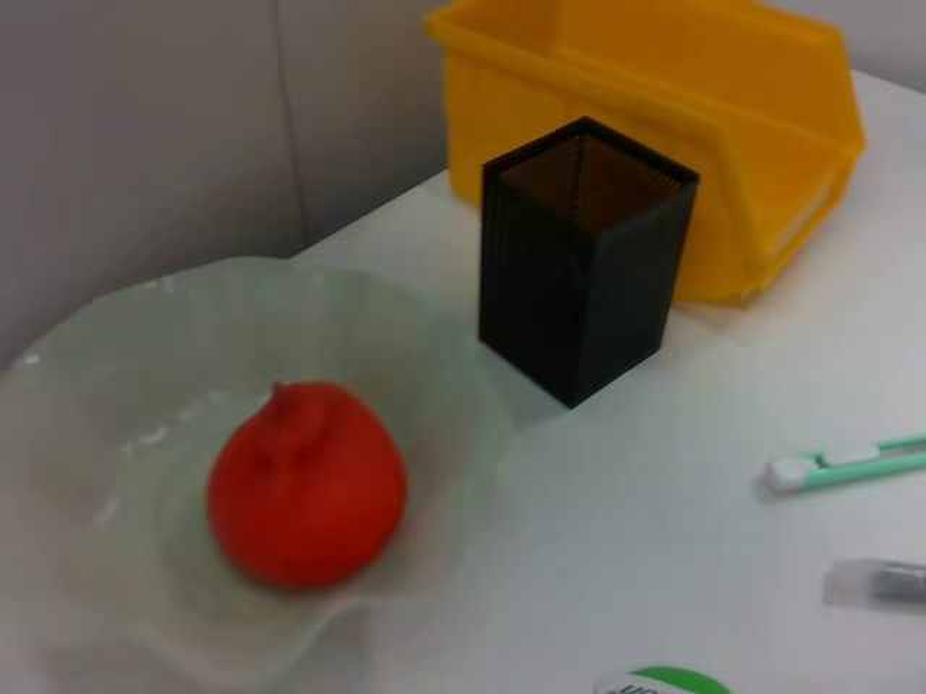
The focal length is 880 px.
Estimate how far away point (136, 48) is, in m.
0.433
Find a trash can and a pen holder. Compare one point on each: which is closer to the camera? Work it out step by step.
Trash can: pixel (653, 103), depth ~ 42.0 cm
Pen holder: pixel (588, 260), depth ~ 37.3 cm
Depths: 37.3 < 42.0
Closer to the camera: pen holder
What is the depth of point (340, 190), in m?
0.598
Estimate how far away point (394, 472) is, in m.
0.368
